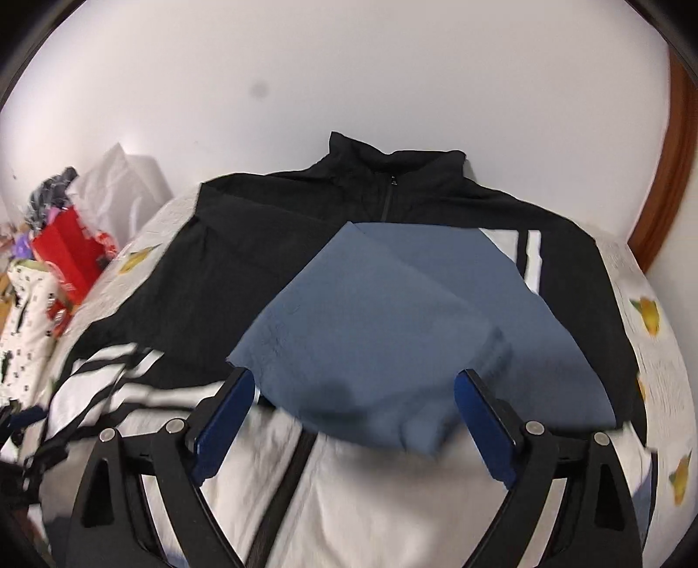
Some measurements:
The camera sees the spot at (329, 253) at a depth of 217 millimeters.
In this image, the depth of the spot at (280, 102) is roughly 321 millimeters.
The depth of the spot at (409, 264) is 214 millimeters.
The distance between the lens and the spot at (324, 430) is 130 millimeters.
